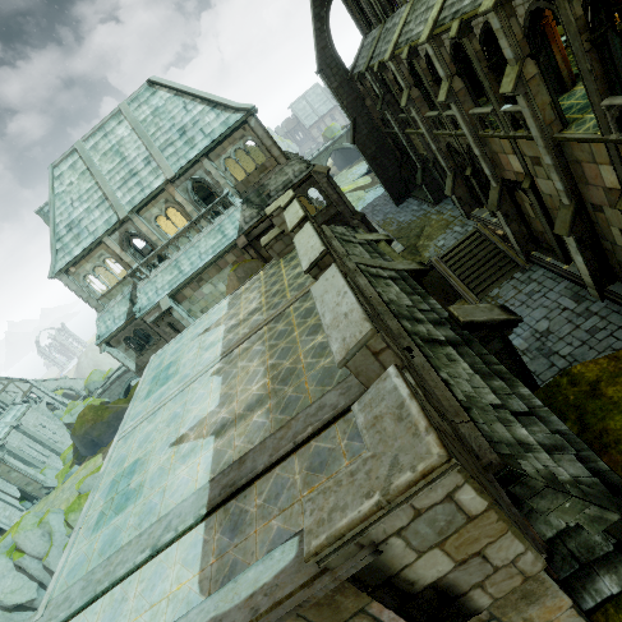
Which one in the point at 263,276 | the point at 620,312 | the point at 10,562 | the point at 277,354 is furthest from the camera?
the point at 10,562

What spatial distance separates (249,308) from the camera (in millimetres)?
14615

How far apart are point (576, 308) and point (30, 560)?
43.0 metres

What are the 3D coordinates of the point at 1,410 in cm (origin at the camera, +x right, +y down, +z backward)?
(-3742, 1206, -5384)

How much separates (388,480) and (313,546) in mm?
777

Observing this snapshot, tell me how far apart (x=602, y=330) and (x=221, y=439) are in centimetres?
1794

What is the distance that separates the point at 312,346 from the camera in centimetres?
961

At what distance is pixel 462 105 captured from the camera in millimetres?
20216

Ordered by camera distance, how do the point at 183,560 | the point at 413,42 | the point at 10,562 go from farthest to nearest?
the point at 10,562
the point at 413,42
the point at 183,560

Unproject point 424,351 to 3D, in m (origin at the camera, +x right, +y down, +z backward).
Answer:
(2.14, 0.75, -7.48)

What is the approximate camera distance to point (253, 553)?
6420 millimetres

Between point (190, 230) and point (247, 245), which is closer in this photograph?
point (247, 245)

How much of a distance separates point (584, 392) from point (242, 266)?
76.2 feet

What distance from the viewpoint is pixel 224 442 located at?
9110mm

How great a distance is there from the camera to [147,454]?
11.3 m

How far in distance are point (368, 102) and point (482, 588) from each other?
3856 cm

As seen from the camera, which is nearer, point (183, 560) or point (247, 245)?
point (183, 560)

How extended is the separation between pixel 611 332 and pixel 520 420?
51.6ft

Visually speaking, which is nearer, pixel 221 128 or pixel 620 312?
pixel 620 312

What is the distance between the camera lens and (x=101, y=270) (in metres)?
35.9

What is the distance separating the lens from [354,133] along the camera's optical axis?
36.8m

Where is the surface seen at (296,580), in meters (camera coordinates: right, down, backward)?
(-0.10, 2.24, -3.49)

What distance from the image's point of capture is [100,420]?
1698 inches
